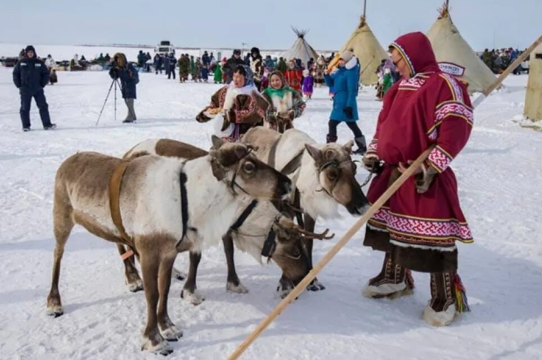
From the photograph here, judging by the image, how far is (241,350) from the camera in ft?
8.95

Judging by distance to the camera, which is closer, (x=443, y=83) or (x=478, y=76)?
(x=443, y=83)

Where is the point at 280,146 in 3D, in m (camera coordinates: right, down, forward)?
(0.10, -0.33, 4.71)

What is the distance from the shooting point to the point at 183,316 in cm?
372

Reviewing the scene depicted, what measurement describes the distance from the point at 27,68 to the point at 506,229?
38.1 feet

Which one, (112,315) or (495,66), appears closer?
(112,315)

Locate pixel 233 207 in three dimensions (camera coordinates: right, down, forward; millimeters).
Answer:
(-255, 190, 3289)

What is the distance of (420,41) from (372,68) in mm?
23182

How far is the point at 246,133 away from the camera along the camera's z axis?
5.37 m

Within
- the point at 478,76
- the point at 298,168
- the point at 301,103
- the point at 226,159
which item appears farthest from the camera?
the point at 478,76

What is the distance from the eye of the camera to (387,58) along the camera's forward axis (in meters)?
24.7

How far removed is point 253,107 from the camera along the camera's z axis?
5905mm

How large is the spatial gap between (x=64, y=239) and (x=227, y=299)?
140 cm

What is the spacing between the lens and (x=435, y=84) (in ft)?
10.8

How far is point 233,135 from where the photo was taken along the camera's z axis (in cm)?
591

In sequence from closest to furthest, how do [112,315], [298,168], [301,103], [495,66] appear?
[112,315] → [298,168] → [301,103] → [495,66]

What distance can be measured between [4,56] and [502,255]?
220ft

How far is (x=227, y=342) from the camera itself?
133 inches

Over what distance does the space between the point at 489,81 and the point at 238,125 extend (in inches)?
693

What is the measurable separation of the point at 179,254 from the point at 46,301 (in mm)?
1465

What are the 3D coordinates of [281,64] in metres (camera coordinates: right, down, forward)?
(0.52, -5.44, 22.74)

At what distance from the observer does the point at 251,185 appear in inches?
124
